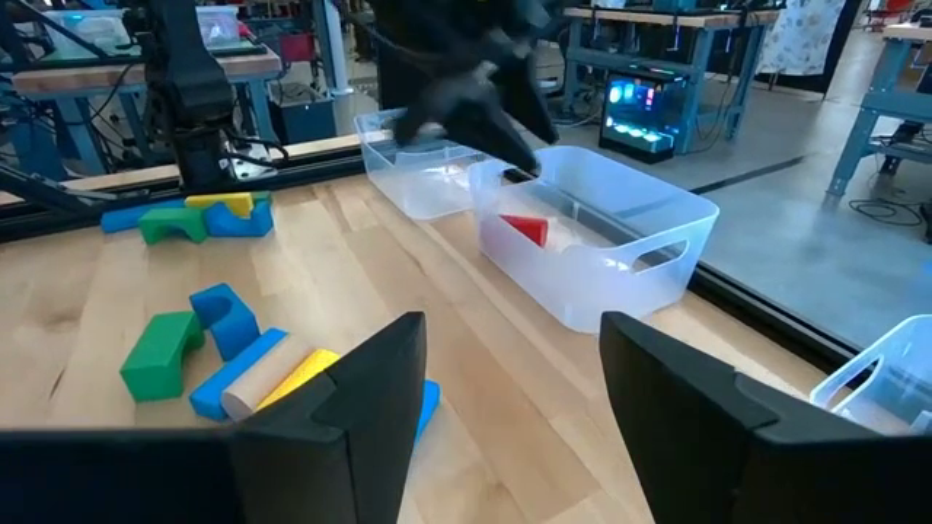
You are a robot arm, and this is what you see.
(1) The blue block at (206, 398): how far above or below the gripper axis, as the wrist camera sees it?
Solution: Down by 12.9 cm
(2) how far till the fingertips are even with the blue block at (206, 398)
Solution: 15.1 cm
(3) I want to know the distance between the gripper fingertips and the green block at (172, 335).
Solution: 31.6 cm
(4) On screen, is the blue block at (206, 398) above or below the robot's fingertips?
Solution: Below
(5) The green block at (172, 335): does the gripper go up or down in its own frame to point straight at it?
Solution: Down
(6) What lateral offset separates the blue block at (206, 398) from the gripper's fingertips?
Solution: Left by 17.5 cm
